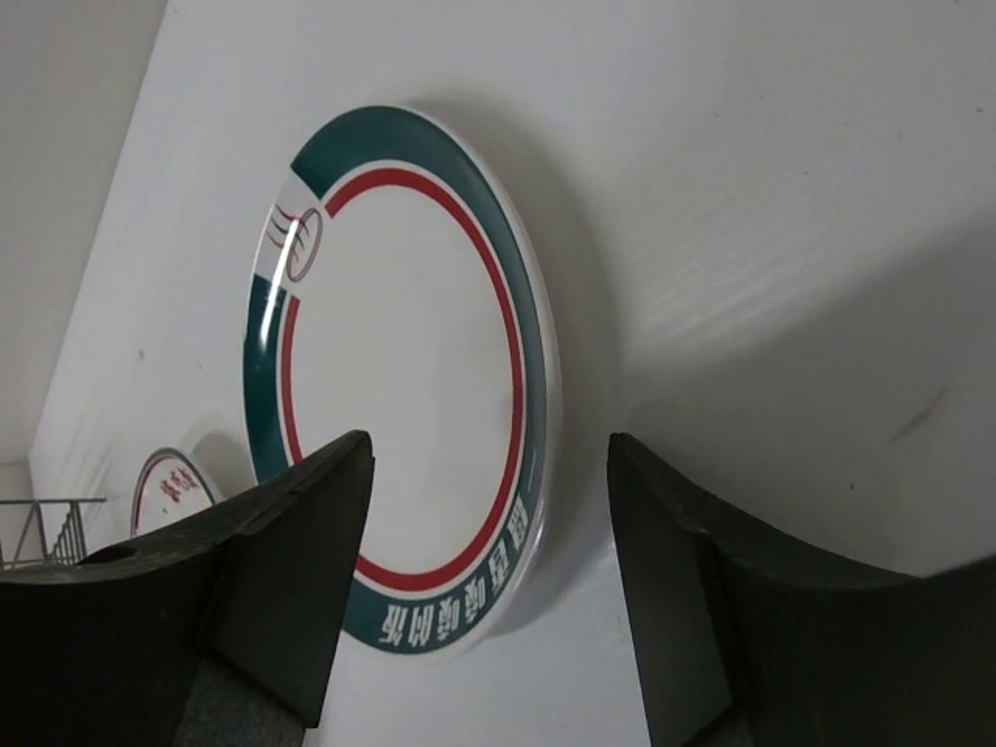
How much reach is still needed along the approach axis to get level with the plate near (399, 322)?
6.6 cm.

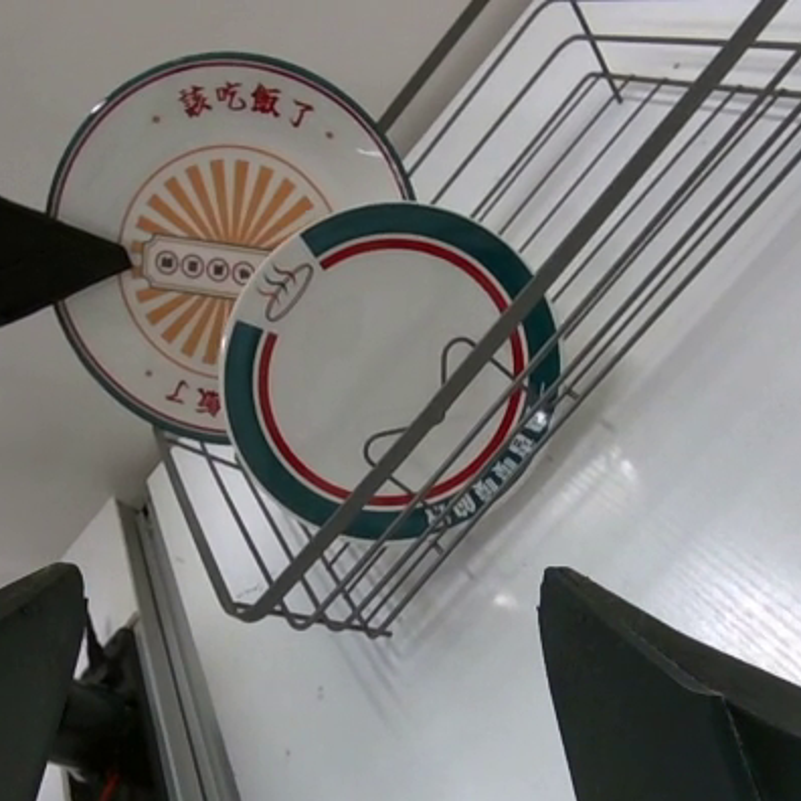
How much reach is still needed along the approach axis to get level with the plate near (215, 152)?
31.0 cm.

